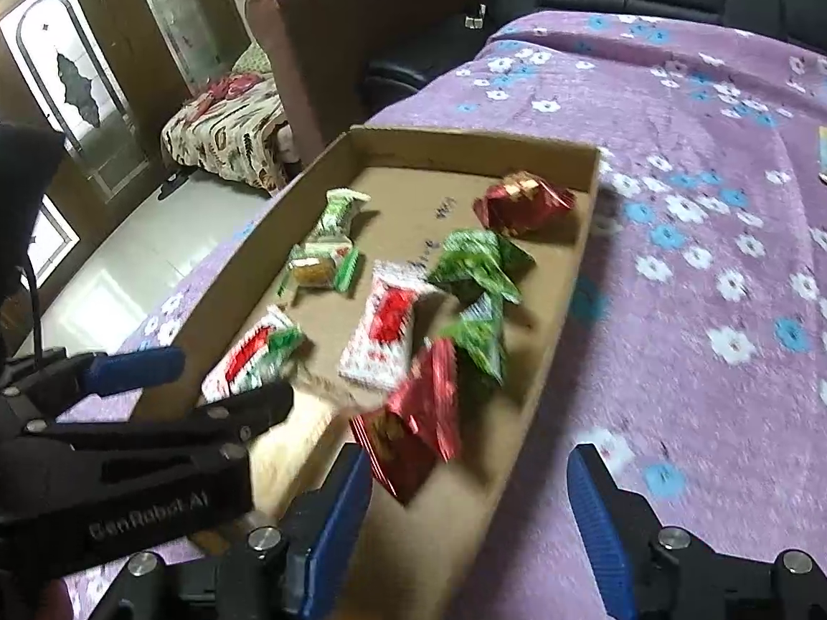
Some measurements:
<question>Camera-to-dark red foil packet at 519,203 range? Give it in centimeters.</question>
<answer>24.9 cm</answer>
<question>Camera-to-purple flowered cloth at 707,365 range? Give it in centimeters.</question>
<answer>20.2 cm</answer>
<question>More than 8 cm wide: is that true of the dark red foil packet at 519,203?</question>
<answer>no</answer>
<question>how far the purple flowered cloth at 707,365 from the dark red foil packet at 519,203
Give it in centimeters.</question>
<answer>13.9 cm</answer>
